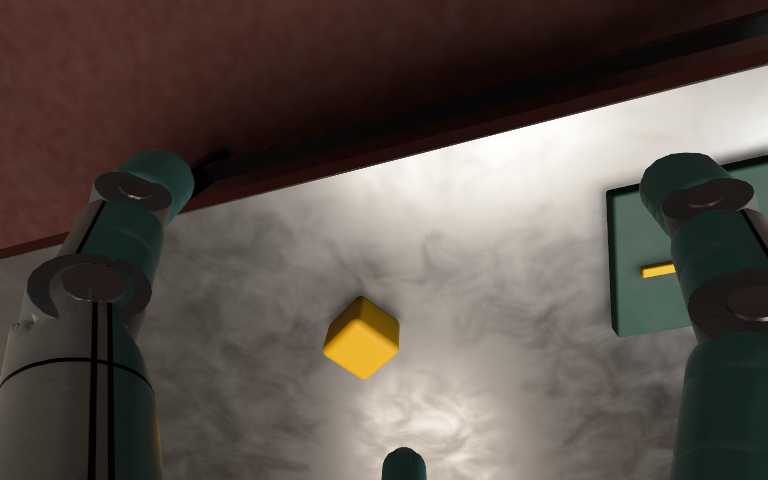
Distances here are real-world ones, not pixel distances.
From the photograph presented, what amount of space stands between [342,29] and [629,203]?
2.983 feet

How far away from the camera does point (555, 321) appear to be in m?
0.434

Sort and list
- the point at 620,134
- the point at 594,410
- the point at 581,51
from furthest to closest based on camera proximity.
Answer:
1. the point at 581,51
2. the point at 594,410
3. the point at 620,134

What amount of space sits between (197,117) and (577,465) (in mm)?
1196

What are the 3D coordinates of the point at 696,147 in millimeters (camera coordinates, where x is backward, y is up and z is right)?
(-345, 78, 265)

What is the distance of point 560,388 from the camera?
1.561 feet

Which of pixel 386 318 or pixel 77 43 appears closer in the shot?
pixel 386 318

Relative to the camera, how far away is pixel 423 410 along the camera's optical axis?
50.6 cm

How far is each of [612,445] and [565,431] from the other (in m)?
0.065

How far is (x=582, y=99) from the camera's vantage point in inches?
14.54

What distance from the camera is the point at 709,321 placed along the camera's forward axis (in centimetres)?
6.4

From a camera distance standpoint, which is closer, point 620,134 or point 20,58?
point 620,134

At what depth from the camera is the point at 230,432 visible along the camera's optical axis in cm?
54.8

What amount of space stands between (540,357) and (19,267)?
23.01 inches

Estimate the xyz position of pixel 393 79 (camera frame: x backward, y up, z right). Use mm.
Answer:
(-1083, 427, 25)

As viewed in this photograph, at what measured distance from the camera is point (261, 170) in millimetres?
1221

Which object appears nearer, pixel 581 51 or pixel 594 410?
pixel 594 410

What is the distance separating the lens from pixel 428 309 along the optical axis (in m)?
0.437

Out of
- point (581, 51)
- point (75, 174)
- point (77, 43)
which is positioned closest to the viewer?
point (581, 51)

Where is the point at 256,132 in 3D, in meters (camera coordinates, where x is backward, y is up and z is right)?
(-1.170, 0.309, -0.367)

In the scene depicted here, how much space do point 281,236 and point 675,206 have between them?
0.359 metres

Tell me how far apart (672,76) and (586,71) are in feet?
1.980

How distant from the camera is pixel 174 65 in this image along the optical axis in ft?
3.616
